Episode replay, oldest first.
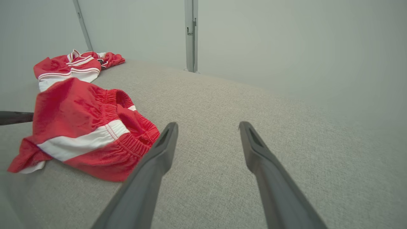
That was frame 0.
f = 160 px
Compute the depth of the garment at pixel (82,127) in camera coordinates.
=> About 7.0 in
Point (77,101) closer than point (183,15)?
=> Yes
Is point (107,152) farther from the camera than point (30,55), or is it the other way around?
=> Point (30,55)
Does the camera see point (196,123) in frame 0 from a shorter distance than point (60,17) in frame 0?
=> Yes
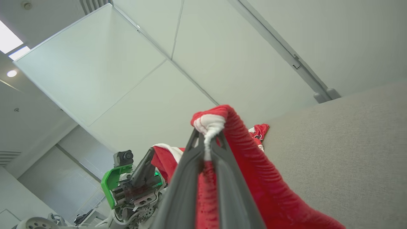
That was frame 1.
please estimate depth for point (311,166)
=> About 15.0 in
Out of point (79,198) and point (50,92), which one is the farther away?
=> Point (79,198)
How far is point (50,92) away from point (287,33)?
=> About 63.8 in
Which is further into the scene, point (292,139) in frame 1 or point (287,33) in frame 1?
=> Point (287,33) in frame 1
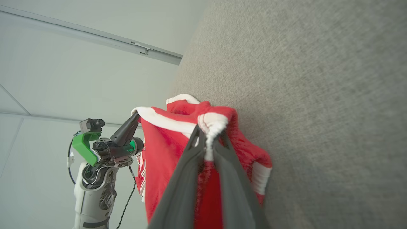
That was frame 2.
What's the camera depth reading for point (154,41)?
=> About 26.6 in
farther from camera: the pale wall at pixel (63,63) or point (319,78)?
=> The pale wall at pixel (63,63)
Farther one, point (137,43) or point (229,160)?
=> Point (137,43)
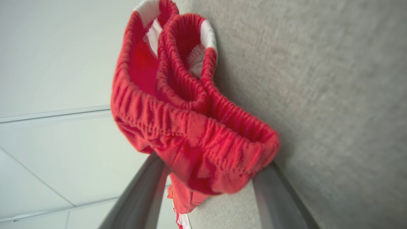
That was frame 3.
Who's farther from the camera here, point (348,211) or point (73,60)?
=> Point (73,60)
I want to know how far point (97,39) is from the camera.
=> About 21.1 in
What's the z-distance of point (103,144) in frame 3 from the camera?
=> About 34.1 in
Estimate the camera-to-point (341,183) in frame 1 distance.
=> About 11.6 in
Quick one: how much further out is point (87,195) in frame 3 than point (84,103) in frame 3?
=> About 17.3 in
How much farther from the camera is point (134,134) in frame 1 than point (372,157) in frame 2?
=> 48.5 in
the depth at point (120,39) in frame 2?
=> About 25.6 in
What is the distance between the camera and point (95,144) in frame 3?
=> About 33.4 in
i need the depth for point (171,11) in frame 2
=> About 22.2 in
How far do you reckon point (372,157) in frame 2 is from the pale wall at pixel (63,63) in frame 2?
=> About 39.4 in
